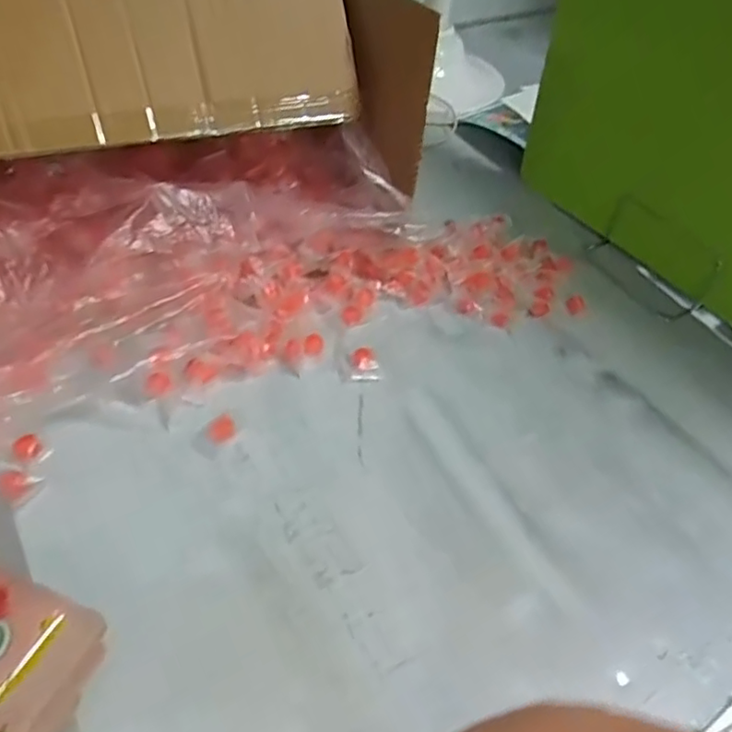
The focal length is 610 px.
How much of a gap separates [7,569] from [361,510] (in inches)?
10.75

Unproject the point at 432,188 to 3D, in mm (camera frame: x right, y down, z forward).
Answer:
(105, -279, 952)

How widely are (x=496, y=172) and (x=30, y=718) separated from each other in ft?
2.820

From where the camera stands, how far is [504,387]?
61.1 centimetres

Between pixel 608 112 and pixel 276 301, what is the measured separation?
0.443 meters

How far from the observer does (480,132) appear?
0.980 metres

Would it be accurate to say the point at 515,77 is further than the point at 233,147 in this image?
Yes

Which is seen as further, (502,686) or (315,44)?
(315,44)

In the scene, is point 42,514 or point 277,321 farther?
point 277,321

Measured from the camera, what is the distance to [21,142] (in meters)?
0.513

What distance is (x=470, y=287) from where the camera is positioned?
27.63 inches

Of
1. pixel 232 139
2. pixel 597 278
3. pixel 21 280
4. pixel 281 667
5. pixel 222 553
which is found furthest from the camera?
pixel 597 278

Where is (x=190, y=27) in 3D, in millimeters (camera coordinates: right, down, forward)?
(-158, -306, 547)

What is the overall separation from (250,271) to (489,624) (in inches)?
16.43

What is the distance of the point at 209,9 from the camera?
0.551 metres

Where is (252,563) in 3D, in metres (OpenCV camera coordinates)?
(-0.089, 0.154, 0.473)

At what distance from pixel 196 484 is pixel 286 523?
0.083 metres

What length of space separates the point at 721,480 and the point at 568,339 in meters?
0.213

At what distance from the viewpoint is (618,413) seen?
0.604m

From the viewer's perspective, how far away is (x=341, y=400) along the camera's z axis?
59.7 cm

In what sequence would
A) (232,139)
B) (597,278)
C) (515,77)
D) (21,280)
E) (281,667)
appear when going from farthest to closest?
(515,77) → (597,278) → (232,139) → (21,280) → (281,667)

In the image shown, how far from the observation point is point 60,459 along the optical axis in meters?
0.510

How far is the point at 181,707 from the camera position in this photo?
1.317 feet
